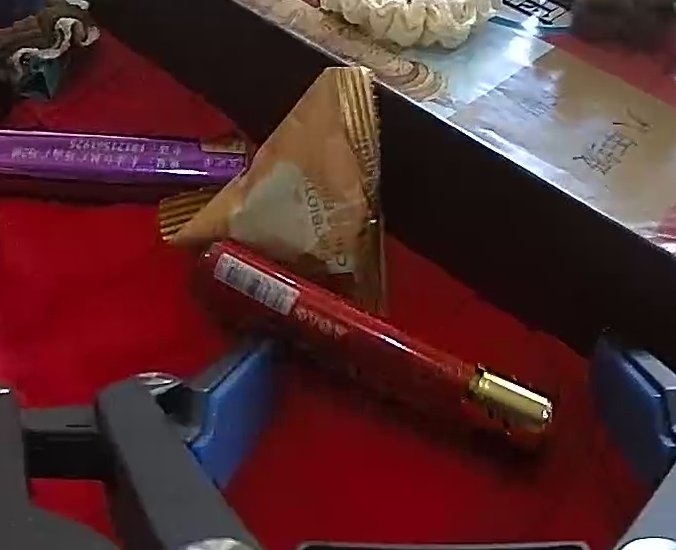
Operator: Range to the spot at (387, 171)?
(A) 884 mm
(B) 188 mm
(C) 315 mm
(D) 528 mm
Robot: (B)
Operator: Measure how far the spot at (211, 139) and the spot at (301, 82) are from each other.
(A) 66 mm
(B) 37 mm
(C) 21 mm
(D) 115 mm
Robot: (B)
Operator: Checking: how far is the spot at (66, 388) from my camera right now?
(A) 230 mm
(B) 332 mm
(C) 477 mm
(D) 160 mm
Robot: (D)
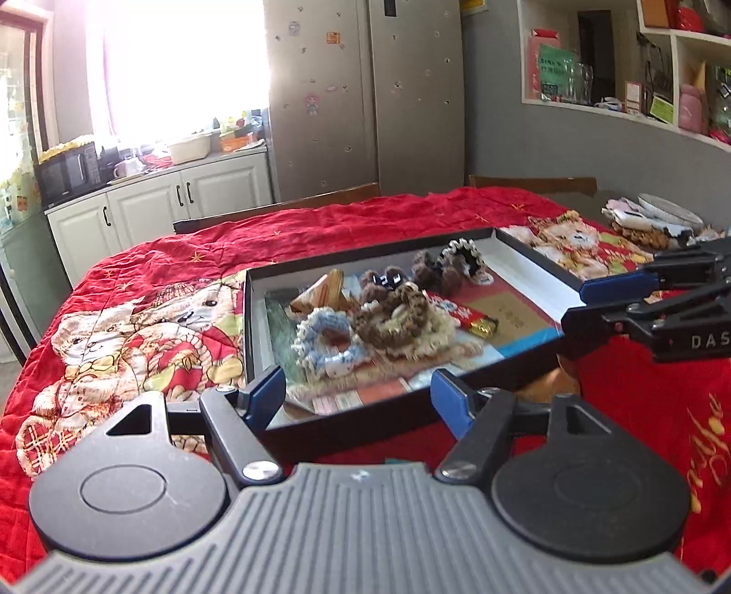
Operator: Range to the spot at (156, 194)?
(A) 2800 mm
(B) 1490 mm
Robot: (B)
Operator: Measure how far the spot at (350, 173) and the spot at (105, 188) are from each other.
(A) 1302 mm
(B) 2204 mm
(C) 3731 mm
Robot: (A)
Operator: Checking: how far is the spot at (356, 360) from my camera right now?
(A) 119 mm
(B) 260 mm
Robot: (B)
